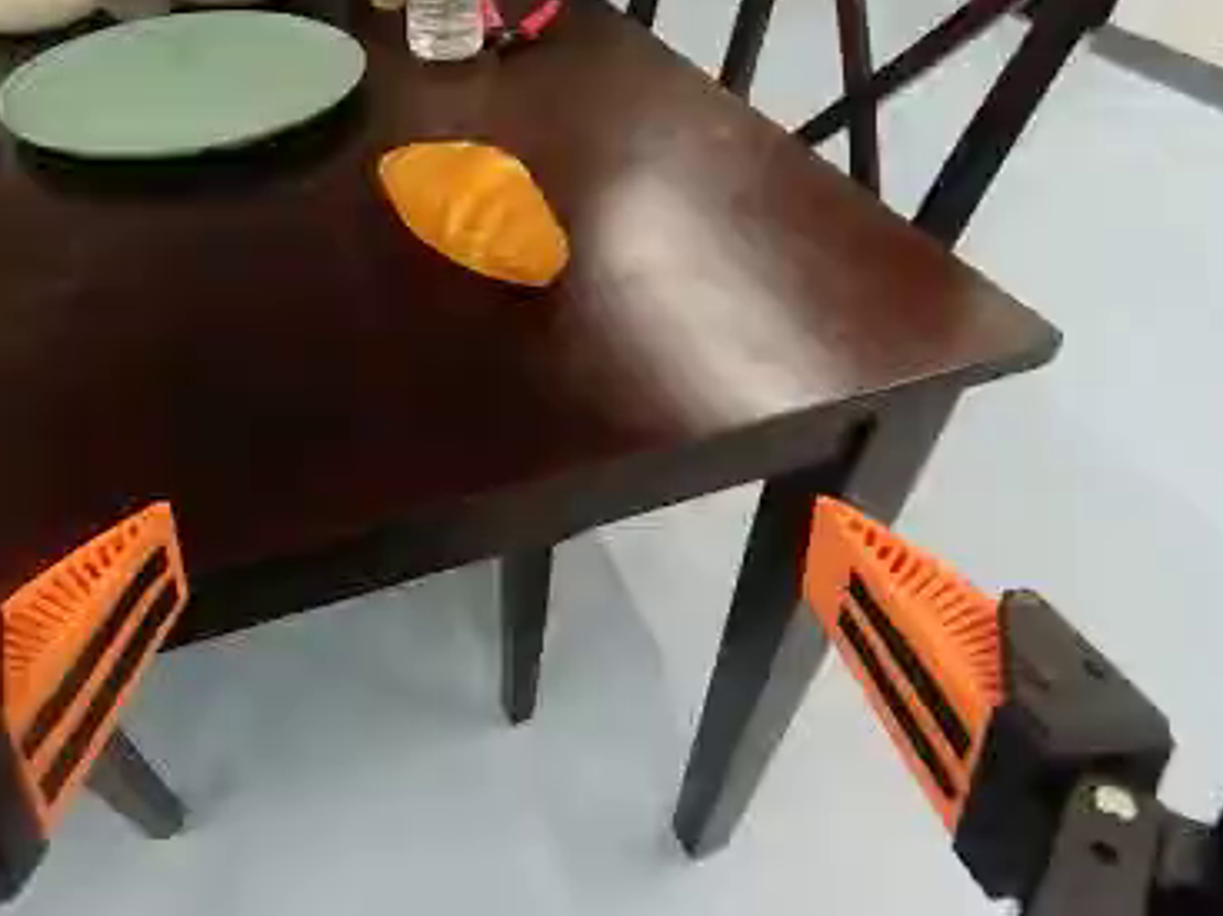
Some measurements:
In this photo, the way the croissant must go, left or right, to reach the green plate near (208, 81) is left.
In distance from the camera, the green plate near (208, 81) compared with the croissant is farther.
